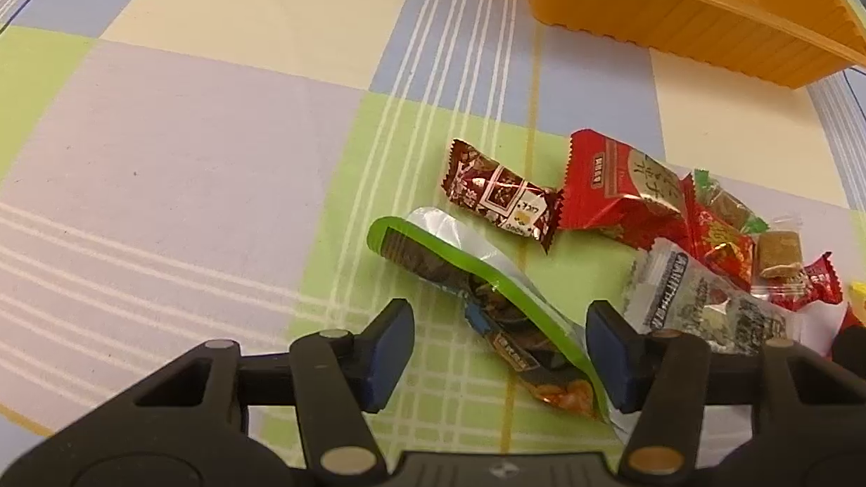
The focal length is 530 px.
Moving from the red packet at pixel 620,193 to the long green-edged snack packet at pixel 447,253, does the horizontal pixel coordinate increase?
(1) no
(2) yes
1
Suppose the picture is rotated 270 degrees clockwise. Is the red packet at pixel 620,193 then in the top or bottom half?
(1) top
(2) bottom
1
